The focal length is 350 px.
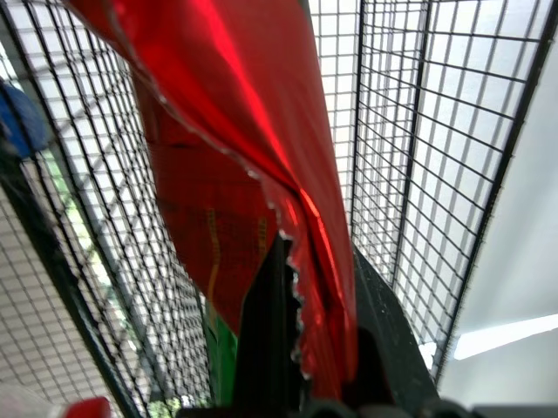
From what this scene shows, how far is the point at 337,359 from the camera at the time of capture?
69 millimetres

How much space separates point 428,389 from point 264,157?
0.05 meters

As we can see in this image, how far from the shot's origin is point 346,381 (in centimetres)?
6.9

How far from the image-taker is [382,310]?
0.234 ft

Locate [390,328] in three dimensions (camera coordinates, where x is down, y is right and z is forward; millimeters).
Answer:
(24, 22, 68)

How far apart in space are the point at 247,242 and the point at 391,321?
76mm

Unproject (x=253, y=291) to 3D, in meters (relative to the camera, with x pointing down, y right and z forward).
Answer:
(0.017, -0.005, 0.073)

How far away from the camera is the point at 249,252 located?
13.6cm

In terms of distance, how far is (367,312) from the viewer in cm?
6.9

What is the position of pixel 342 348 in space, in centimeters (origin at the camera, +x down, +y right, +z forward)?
(2.8, 1.3, 6.8)

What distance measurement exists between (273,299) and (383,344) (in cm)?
2.3

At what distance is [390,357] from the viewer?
64mm

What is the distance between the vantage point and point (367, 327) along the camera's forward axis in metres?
0.07

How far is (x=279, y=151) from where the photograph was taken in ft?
0.23

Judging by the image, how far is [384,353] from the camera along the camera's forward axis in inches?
2.52

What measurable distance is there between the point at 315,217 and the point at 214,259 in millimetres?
81
